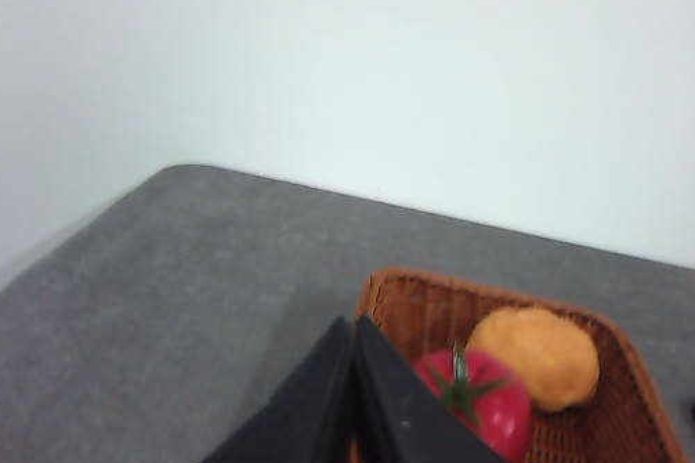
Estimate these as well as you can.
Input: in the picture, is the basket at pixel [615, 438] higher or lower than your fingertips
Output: lower
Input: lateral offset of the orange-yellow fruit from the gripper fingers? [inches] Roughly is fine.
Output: right by 5
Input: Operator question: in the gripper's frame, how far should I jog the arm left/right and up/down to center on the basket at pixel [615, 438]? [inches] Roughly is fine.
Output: right by 6 / down by 9
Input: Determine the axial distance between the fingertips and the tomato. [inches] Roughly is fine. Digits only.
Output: 7
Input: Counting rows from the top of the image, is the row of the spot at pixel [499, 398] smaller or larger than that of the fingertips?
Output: larger
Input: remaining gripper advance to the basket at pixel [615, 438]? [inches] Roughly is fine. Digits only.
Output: 8
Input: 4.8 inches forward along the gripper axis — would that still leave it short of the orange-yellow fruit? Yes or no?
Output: yes
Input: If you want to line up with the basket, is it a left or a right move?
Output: right
